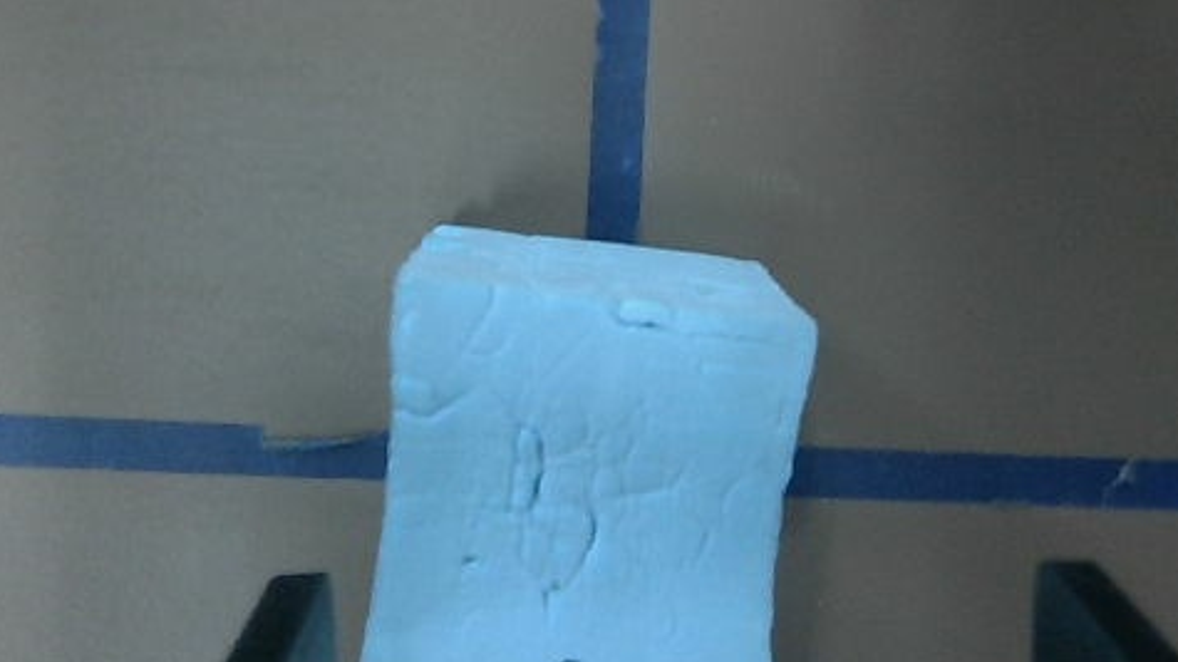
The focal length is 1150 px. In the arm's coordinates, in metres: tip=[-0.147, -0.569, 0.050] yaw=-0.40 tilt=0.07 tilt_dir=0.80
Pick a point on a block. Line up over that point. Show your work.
Block: at (598, 397)
Going straight down, the gripper lands at: (676, 593)
Offset right in the image ≈ -0.010 m
Offset up in the image ≈ 0.028 m
Image right, in the arm's axes = (cos(yaw), sin(yaw)) = (cos(-0.40), sin(-0.40)) = (0.921, -0.389)
Image up, in the arm's axes = (-sin(yaw), cos(yaw)) = (0.389, 0.921)
Move = offset right × image right + offset up × image up = -0.010 × (0.921, -0.389) + 0.028 × (0.389, 0.921) = (0.002, 0.030) m
Goal = tip + move = (-0.147, -0.569) + (0.002, 0.030) = (-0.145, -0.539) m
Distance to move = √(0.002² + 0.030²) = 0.030 m
Lined up to begin with (within 0.02 m)? 0.030 ≥ 0.02, so no
